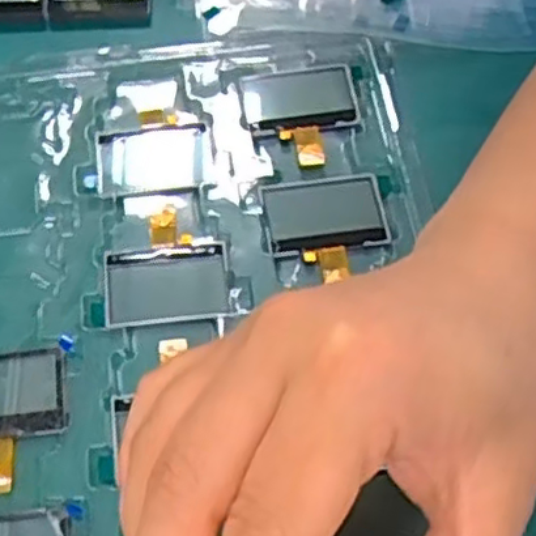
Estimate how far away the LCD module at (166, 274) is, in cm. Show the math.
Endpoints: (103, 268), (227, 268)
Real span: about 4.7 cm
Span in pixels = 227 - 103 = 124 px
Focal length: about 820 px
Distance from the camera = focal length * real span / span in pixels = 820 * 4.7 / 124 = 31.1 cm
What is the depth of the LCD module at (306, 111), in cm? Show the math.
Endpoints: (242, 117), (360, 117)
Real span: about 4.8 cm
Span in pixels = 360 - 242 = 118 px
Distance from the camera = focal length * real span / span in pixels = 820 * 4.8 / 118 = 33.4 cm
